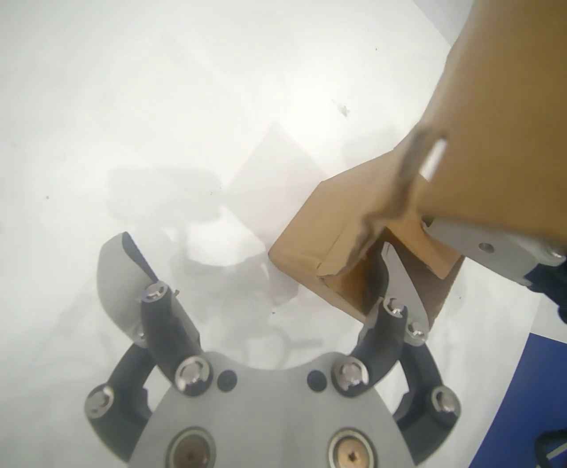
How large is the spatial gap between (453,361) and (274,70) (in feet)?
1.219

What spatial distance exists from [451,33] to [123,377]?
0.439 metres

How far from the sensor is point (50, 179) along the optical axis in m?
0.123

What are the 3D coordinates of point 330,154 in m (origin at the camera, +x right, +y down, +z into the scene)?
(0.048, -0.069, 0.183)

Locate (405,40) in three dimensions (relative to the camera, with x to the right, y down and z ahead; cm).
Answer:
(13.8, -20.6, 20.8)

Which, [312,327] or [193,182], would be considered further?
[312,327]

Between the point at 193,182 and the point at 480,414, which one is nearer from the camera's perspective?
the point at 193,182

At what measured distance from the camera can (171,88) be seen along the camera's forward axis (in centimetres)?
14.4

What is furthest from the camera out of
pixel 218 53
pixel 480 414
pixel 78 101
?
pixel 480 414

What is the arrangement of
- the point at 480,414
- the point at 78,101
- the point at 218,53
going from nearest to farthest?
1. the point at 78,101
2. the point at 218,53
3. the point at 480,414

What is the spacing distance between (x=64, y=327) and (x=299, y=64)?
0.852 ft

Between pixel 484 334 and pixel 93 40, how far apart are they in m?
0.502

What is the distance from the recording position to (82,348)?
0.131 meters

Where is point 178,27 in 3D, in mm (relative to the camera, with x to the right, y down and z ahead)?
(-71, -150, 143)

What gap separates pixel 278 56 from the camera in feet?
0.546

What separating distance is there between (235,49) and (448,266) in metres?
0.212

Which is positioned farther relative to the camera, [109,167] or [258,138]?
[258,138]

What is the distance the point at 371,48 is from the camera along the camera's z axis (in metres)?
0.194

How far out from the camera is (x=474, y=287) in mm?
251

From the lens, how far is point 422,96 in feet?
0.709

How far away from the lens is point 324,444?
0.048m

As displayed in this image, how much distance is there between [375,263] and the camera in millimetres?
110

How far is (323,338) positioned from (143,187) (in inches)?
7.36
